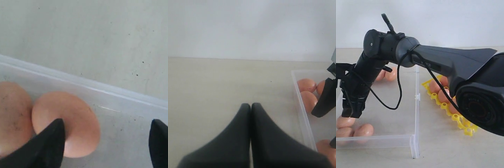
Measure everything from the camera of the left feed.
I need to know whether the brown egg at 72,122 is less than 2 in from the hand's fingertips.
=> Yes.
